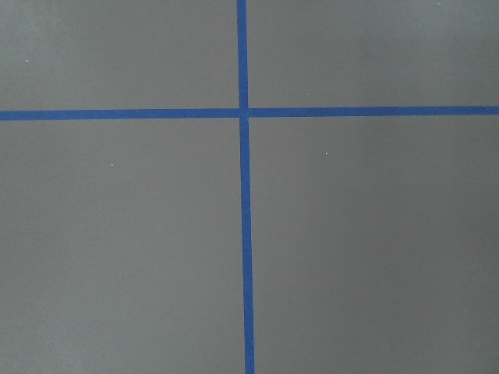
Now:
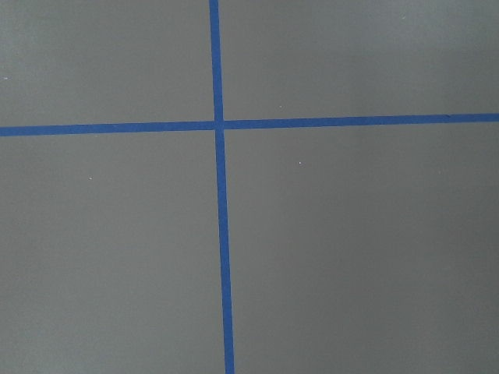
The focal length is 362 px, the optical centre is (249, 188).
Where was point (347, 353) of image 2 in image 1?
[370, 350]
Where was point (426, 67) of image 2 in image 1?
[461, 56]
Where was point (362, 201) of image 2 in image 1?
[390, 195]
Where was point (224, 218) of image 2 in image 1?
[247, 209]
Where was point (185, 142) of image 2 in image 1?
[209, 129]
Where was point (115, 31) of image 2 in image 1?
[139, 14]
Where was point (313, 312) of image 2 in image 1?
[337, 307]
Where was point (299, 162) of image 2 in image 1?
[326, 153]
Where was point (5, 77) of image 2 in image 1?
[27, 59]
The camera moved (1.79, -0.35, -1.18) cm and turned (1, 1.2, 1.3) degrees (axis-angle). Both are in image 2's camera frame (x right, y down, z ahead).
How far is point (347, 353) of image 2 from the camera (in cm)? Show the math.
Same point in image 1: (370, 350)
Lens distortion: small
Without the rotation = (370, 350) rotated by (-1, -1.2, -1.3) degrees = (366, 354)
Disparity in x = 366 - 347 = 19 px
Pixels from centre = 366 - 249 = 117 px
Depth = (focal length * move right - pixels from centre * move ahead) / disparity = (362 * 1.79 - 117 * (-1.18)) / 19 = (647.98 - (-138.06)) / 19 = 786.04 / 19 = 41.4 cm
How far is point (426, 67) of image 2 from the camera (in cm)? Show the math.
Same point in image 1: (461, 56)
Lens distortion: small
Without the rotation = (461, 56) rotated by (-1, -1.2, -1.3) degrees = (447, 60)
Disparity in x = 447 - 426 = 21 px
Pixels from centre = 447 - 249 = 198 px
Depth = (focal length * move right - pixels from centre * move ahead) / disparity = (362 * 1.79 - 198 * (-1.18)) / 21 = (647.98 - (-233.64)) / 21 = 881.62 / 21 = 42.0 cm
